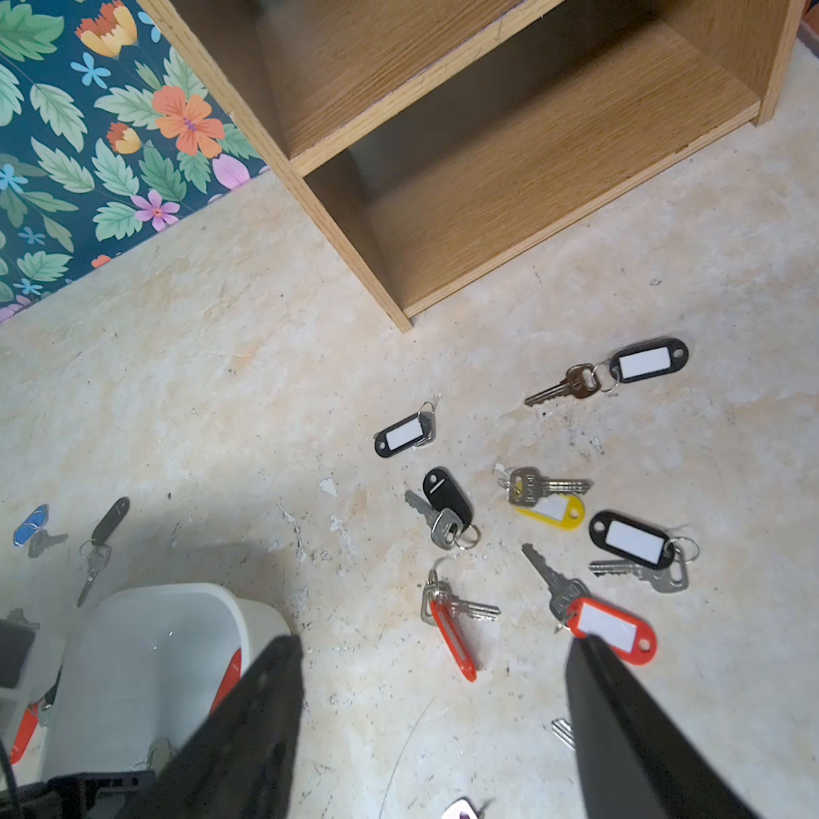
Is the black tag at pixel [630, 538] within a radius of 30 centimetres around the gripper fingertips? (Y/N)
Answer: Y
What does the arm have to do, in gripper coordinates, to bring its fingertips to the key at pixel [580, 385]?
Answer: right by 11.0 centimetres / down by 4.8 centimetres / forward by 23.2 centimetres
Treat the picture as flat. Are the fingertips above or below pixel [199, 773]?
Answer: above
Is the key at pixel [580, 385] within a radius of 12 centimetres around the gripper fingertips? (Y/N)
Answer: N
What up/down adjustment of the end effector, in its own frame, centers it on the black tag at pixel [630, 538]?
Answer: down by 10.3 centimetres
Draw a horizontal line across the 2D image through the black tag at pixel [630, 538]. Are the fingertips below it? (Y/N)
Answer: Y
